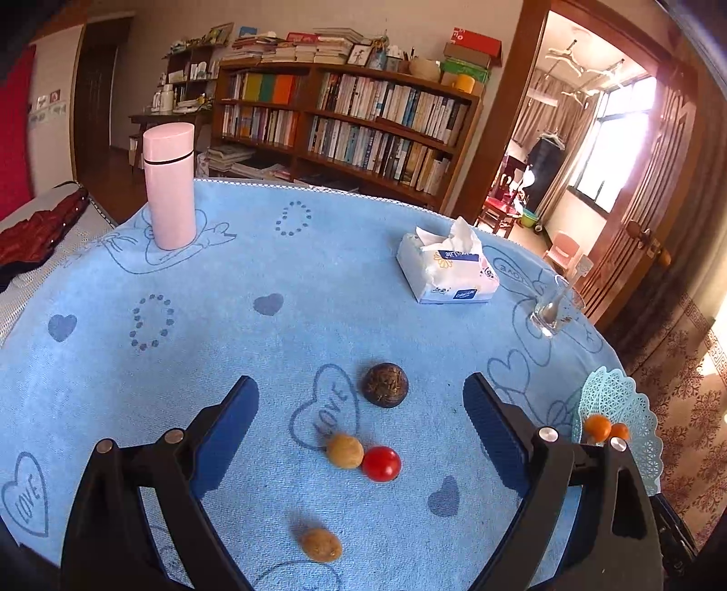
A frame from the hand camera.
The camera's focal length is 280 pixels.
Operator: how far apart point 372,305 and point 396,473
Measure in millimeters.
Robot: I'd say 187 mm.
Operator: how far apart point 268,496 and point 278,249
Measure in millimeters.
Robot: I'd say 283 mm.
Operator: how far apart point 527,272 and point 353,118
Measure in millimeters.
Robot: I'd say 1122 mm.
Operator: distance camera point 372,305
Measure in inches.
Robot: Close to 12.6 in.
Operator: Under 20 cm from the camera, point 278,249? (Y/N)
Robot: N
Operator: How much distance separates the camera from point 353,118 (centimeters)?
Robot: About 114.8 cm from the camera.
